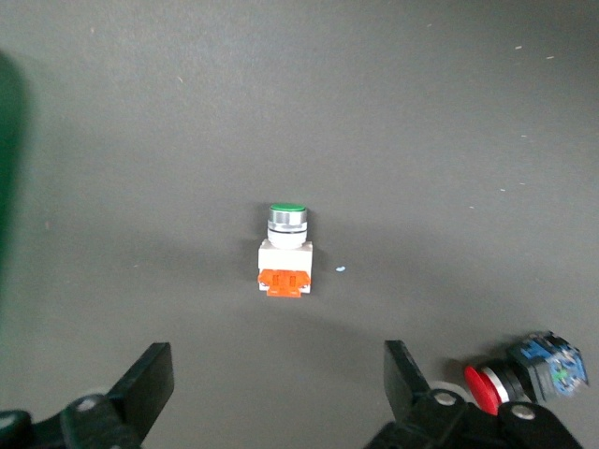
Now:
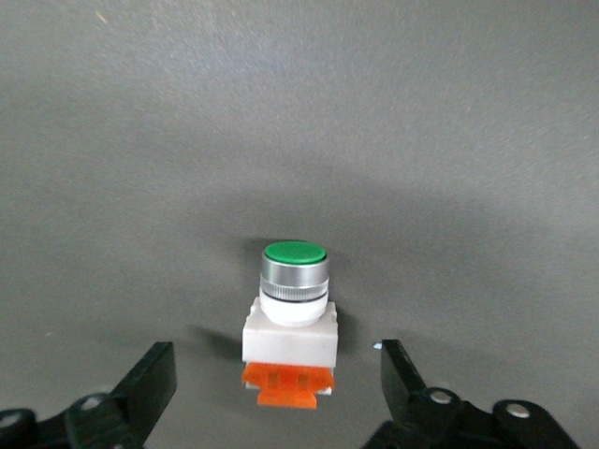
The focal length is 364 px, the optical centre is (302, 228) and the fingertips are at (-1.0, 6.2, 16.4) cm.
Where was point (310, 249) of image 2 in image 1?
[297, 205]
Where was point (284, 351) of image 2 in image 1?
[281, 261]
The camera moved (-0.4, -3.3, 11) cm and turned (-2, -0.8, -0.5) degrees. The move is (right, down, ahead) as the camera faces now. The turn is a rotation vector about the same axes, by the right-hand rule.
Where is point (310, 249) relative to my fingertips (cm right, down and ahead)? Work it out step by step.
In image 1: (297, 205)
Lens distortion: small
Without the rotation = (297, 205) rotated by (2, 0.8, 0.5) degrees = (302, 192)
Disparity in y = 192 - 249 = -57 px
Pixels from centre = 192 - 228 = -36 px
Depth = (focal length × move down - pixels from centre × move ahead) / disparity = (364 × (-3.3) - (-36) × 11) / (-57) = (-1201.2 - (-396)) / (-57) = -805.2 / (-57) = 14.1 cm
Right of the camera = (x - centre x) × depth / focal length = (310 - 302) × 14.1 / 364 = 0.3 cm
Down from the camera = (y - centre y) × depth / focal length = (249 - 228) × 14.1 / 364 = 0.8 cm
Offset = (right, down, depth) - fingertips = (0.3, 0.8, 14.1) - (-1.0, 6.2, 16.4) = (1.3, -5.4, -2.3) cm
Is that point where the fingertips would close? no
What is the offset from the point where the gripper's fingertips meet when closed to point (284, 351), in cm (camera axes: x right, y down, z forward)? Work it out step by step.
In image 1: (281, 261)
Lens distortion: small
Without the rotation = (281, 261) rotated by (2, 0.8, 0.5) degrees = (286, 248)
Disparity in y = 248 - 351 = -103 px
Pixels from centre = 248 - 228 = 20 px
Depth = (focal length × move down - pixels from centre × move ahead) / disparity = (364 × (-3.3) - 20 × 11) / (-103) = (-1201.2 - 220) / (-103) = -1421.2 / (-103) = 13.8 cm
Right of the camera = (x - centre x) × depth / focal length = (284 - 302) × 13.8 / 364 = -0.7 cm
Down from the camera = (y - centre y) × depth / focal length = (351 - 228) × 13.8 / 364 = 4.7 cm
Offset = (right, down, depth) - fingertips = (-0.7, 4.7, 13.8) - (-1.0, 6.2, 16.4) = (0.3, -1.5, -2.6) cm
Is that point where the fingertips would close? maybe
